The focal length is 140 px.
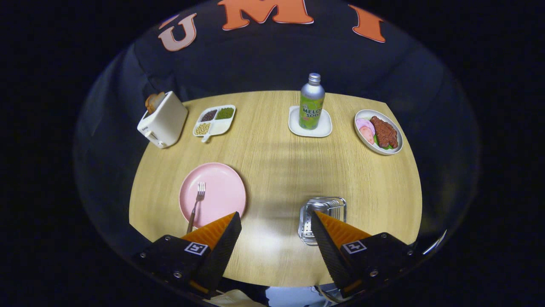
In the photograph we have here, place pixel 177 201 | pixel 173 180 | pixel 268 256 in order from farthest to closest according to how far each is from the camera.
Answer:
pixel 173 180
pixel 177 201
pixel 268 256

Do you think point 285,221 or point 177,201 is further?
point 177,201

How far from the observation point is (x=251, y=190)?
328mm

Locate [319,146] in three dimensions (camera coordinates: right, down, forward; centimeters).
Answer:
(11.8, -3.9, 36.8)

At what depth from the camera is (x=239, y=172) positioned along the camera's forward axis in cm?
35.3

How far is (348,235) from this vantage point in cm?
8.6

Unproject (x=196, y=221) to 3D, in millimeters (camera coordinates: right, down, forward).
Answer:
(-202, 181, 282)

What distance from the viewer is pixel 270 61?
1.446 ft

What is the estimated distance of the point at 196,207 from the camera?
30.5cm

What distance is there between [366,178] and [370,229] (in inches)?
6.09

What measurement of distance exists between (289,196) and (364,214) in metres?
0.196

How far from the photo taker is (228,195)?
0.317 m

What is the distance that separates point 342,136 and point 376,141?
0.116 metres

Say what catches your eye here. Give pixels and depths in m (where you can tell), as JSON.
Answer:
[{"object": "round pink plate", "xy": [221, 192], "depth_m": 0.324}, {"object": "metal fork", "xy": [199, 198], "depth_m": 0.314}, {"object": "wire cutlery holder", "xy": [322, 209]}]

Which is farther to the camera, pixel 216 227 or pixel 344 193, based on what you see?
pixel 344 193

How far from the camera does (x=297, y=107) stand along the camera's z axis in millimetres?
440

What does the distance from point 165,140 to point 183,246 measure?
48.2 centimetres

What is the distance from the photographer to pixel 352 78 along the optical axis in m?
0.442
